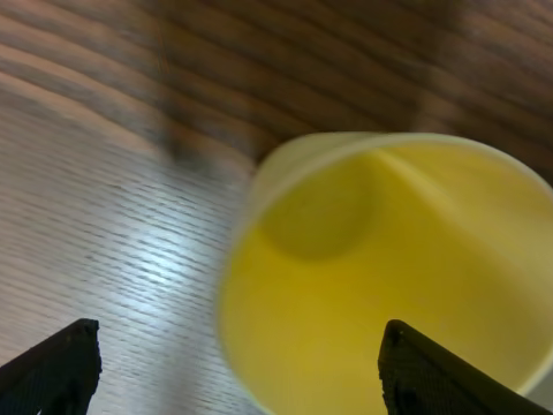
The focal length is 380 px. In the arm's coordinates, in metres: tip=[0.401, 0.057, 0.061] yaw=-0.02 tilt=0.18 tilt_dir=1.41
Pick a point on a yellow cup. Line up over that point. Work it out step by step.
Yellow cup: pixel (404, 265)
Going straight down, the gripper lands at: (228, 241)
Gap right in the picture ≈ 0.059 m
Gap up in the picture ≈ 0.006 m, ignoring height (the point only appears below the landing spot because of the viewpoint)
Picture right, in the arm's axes = (cos(yaw), sin(yaw)) = (cos(-0.02), sin(-0.02)) = (1.000, -0.020)
Picture up, in the arm's axes = (-sin(yaw), cos(yaw)) = (0.020, 1.000)
Move = gap right × picture right + gap up × picture up = 0.059 × (1.000, -0.020) + 0.006 × (0.020, 1.000) = (0.059, 0.005) m
Target = tip + move = (0.401, 0.057) + (0.059, 0.005) = (0.460, 0.062) m
Length of the move = √(0.059² + 0.005²) = 0.059 m
Already lined up (within 0.02 m)? 0.059 ≥ 0.02, so no
